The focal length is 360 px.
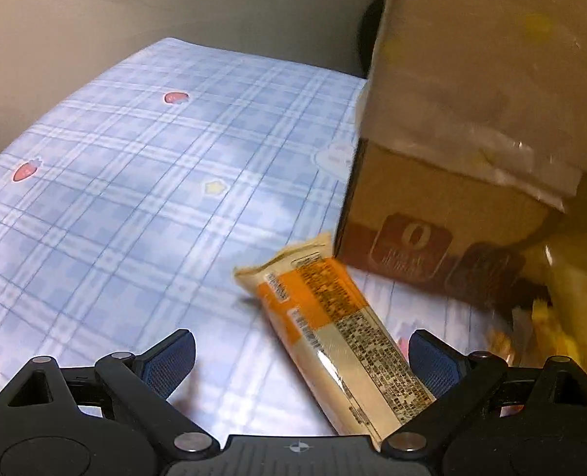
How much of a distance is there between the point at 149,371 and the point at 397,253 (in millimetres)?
136

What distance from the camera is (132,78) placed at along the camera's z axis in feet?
1.16

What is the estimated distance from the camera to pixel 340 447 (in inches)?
2.43

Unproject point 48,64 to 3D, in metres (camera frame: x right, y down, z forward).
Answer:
(-0.637, -0.453, 0.692)

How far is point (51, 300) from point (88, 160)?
0.13 m

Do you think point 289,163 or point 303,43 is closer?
point 289,163

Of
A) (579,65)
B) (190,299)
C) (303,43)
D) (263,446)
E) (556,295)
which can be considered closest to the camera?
(263,446)

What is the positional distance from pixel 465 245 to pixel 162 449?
0.16 m

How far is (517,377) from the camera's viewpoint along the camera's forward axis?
0.09 metres

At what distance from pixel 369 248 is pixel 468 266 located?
2.18 inches

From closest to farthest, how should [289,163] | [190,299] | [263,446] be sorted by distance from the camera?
[263,446] < [190,299] < [289,163]

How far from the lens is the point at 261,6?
0.96 meters

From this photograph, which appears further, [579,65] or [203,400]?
[203,400]

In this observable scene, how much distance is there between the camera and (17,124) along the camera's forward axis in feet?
2.41

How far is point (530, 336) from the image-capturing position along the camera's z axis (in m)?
0.17

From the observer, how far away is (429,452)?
0.06 meters

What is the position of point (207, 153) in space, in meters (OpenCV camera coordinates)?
(-0.066, -0.065, 0.267)

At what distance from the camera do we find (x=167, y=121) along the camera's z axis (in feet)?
0.96

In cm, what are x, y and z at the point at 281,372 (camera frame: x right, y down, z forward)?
(-0.6, 6.3, 16.1)

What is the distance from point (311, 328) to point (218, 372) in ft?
0.16

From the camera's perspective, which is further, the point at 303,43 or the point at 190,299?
the point at 303,43

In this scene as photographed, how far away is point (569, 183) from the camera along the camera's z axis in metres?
0.12

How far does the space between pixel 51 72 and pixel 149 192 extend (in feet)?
2.71
